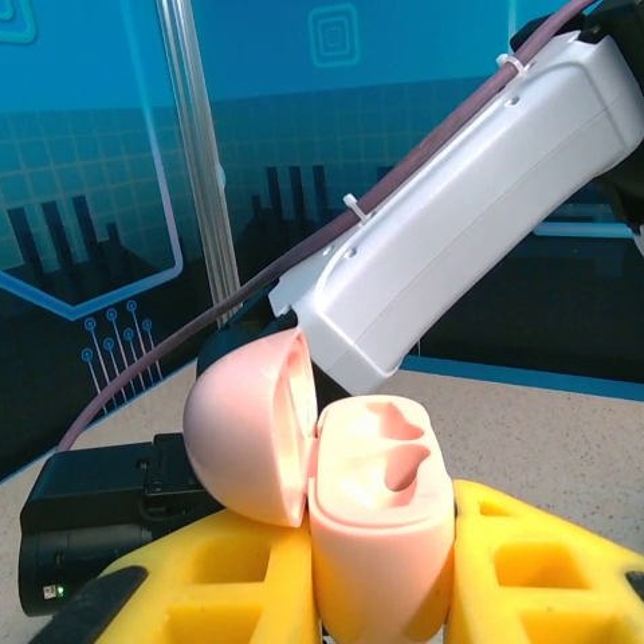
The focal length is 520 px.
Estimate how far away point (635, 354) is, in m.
0.714
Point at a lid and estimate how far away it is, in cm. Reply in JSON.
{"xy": [250, 412], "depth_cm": 6.6}
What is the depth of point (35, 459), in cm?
67.0
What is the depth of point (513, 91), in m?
0.219
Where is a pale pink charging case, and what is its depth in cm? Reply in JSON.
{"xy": [366, 466], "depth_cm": 7.6}
